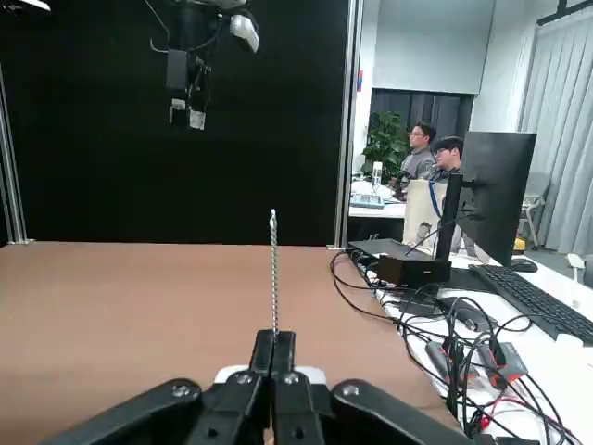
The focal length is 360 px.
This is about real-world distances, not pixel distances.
The spot at (x=306, y=193) and the spot at (x=148, y=120) sit about 59.0cm from each other.
The spot at (x=123, y=120) and the spot at (x=19, y=150) sit about 35.9cm from each other.
The spot at (x=336, y=364) and the spot at (x=488, y=243) sit about 56.2cm from each other.
Relative to the camera, the spot at (x=19, y=150) sits at a depth of 118.5cm.
From the viewpoint of this photo, the spot at (x=306, y=193) is 130.5cm away.
As for the spot at (x=390, y=286) and the spot at (x=123, y=120), the farther away is the spot at (x=123, y=120).
The depth at the spot at (x=148, y=120) is 119.9cm.
The distance from the camera to the spot at (x=336, y=364) is 66.6cm.
